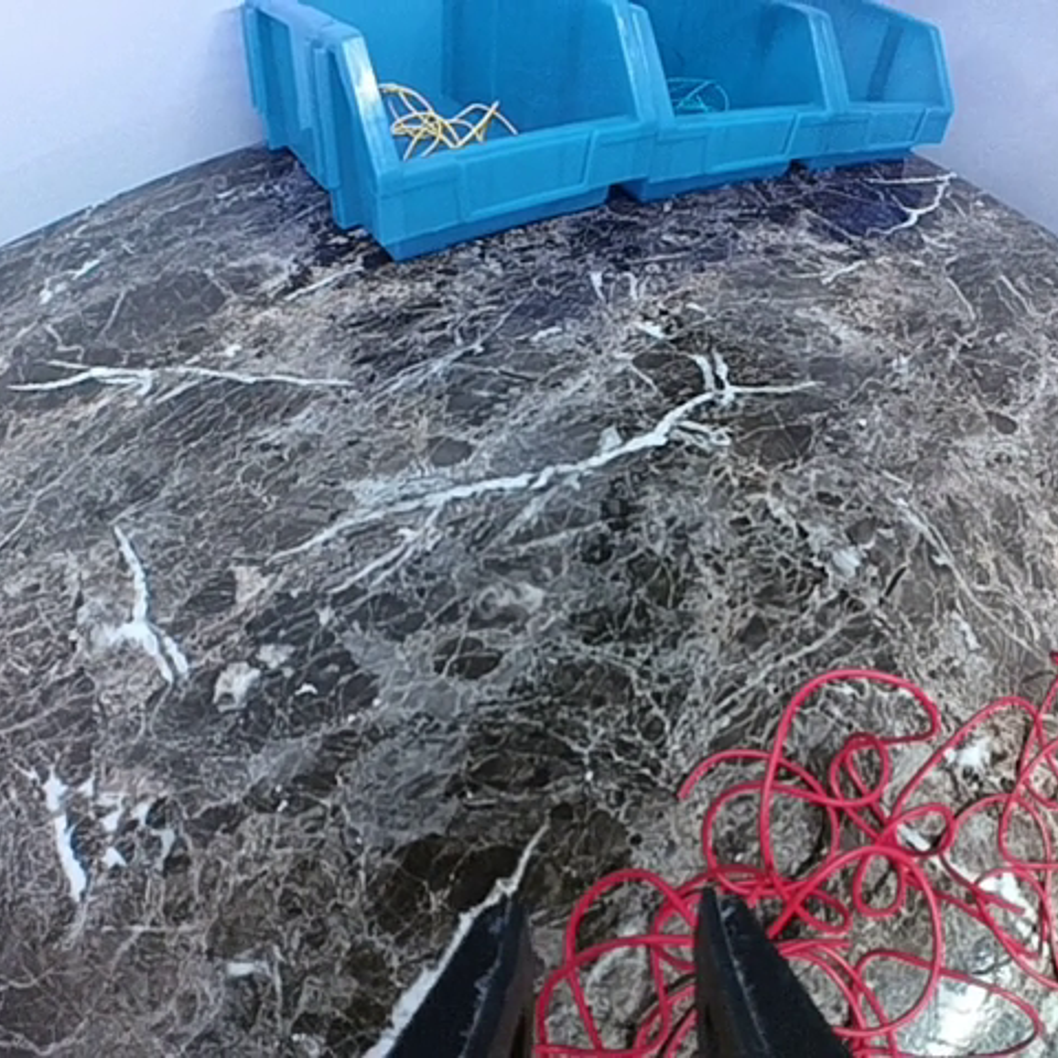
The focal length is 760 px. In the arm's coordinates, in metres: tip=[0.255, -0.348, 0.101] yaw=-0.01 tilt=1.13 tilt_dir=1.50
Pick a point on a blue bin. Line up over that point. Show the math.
Blue bin: at (563, 71)
Spot straight below the gripper: (566, 994)
Offset right in the image ≈ -0.020 m
Offset up in the image ≈ 0.412 m
Image right, in the arm's axes = (cos(yaw), sin(yaw)) = (cos(-0.01), sin(-0.01)) = (1.000, -0.010)
Image up, in the arm's axes = (-sin(yaw), cos(yaw)) = (0.010, 1.000)
Move = offset right × image right + offset up × image up = -0.020 × (1.000, -0.010) + 0.412 × (0.010, 1.000) = (-0.016, 0.412) m
New position = tip + move = (0.255, -0.348) + (-0.016, 0.412) = (0.239, 0.064) m
Distance to move = √((-0.016)² + 0.412²) = 0.412 m
Lined up before the move (within 0.02 m)? 0.412 ≥ 0.02, so no
